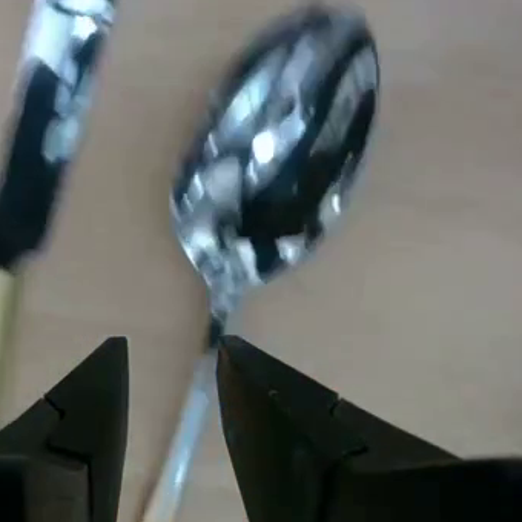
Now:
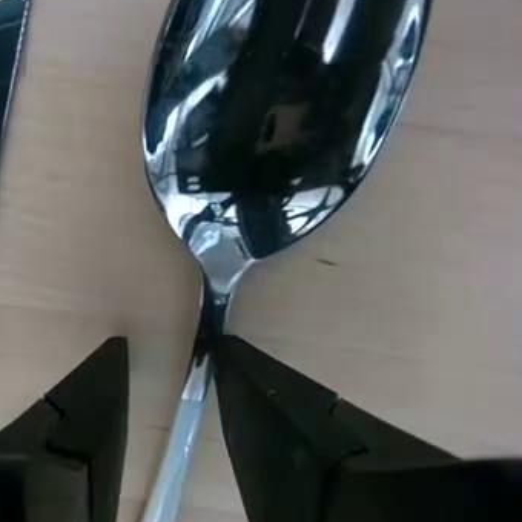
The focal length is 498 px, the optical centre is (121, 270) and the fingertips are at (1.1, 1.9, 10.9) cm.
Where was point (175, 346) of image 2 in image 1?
[182, 355]
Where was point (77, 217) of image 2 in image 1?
[111, 252]
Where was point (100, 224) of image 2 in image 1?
[128, 259]
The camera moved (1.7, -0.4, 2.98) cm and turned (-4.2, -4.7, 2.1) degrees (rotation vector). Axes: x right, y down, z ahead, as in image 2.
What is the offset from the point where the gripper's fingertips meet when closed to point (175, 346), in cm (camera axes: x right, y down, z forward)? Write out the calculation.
Same point in image 1: (182, 355)
Lens distortion: small
Without the rotation = (182, 355) rotated by (4.2, 4.7, -2.1) degrees = (226, 316)
Shift in x = 226 − 175 = 51 px
Pixels from centre = 226 − 121 = 105 px
Depth = (focal length × move right − pixels from centre × move ahead) ÷ shift = (498 × 1.7 − 105 × 2.98) ÷ 51 = (846.6 − 312.9) ÷ 51 = 533.7 ÷ 51 = 10.5 cm
Right of the camera = (x − centre x) × depth ÷ focal length = (175 − 121) × 10.5 ÷ 498 = 1.1 cm
Down from the camera = (y − centre y) × depth ÷ focal length = (346 − 270) × 10.5 ÷ 498 = 1.6 cm
Offset = (right, down, depth) − fingertips = (1.1, 1.6, 10.5) − (1.1, 1.9, 10.9) = (0.0, -0.3, -0.4) cm
Between the fingers? yes
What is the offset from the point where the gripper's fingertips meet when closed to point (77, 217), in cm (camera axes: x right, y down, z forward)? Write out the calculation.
Same point in image 1: (111, 252)
Lens distortion: small
Without the rotation = (111, 252) rotated by (4.2, 4.7, -2.1) degrees = (151, 215)
Shift in x = 151 − 77 = 74 px
Pixels from centre = 151 − 121 = 30 px
Depth = (focal length × move right − pixels from centre × move ahead) ÷ shift = (498 × 1.7 − 30 × 2.98) ÷ 74 = (846.6 − 89.4) ÷ 74 = 757.2 ÷ 74 = 10.2 cm
Right of the camera = (x − centre x) × depth ÷ focal length = (77 − 121) × 10.2 ÷ 498 = -0.9 cm
Down from the camera = (y − centre y) × depth ÷ focal length = (217 − 270) × 10.2 ÷ 498 = -1.1 cm
Offset = (right, down, depth) − fingertips = (-0.9, -1.1, 10.2) − (1.1, 1.9, 10.9) = (-2.0, -3.0, -0.7) cm
Between the fingers? no
